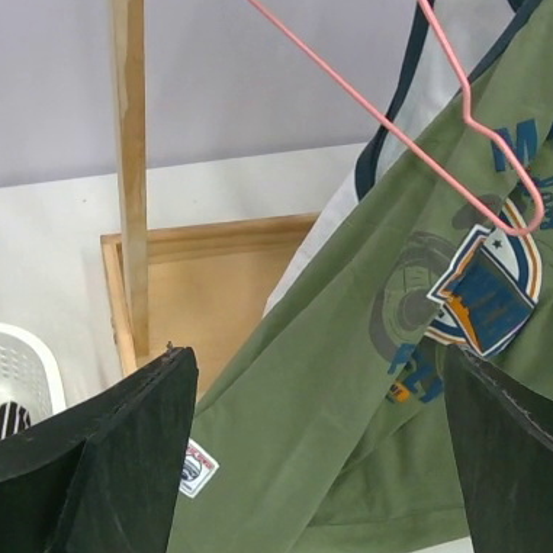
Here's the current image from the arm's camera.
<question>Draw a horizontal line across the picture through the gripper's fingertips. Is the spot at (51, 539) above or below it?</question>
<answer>Below.</answer>
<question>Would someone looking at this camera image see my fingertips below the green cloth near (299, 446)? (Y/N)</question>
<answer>N.</answer>
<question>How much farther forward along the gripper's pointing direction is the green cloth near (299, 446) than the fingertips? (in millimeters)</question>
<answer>112 mm.</answer>
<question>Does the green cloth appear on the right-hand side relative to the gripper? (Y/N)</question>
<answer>N.</answer>
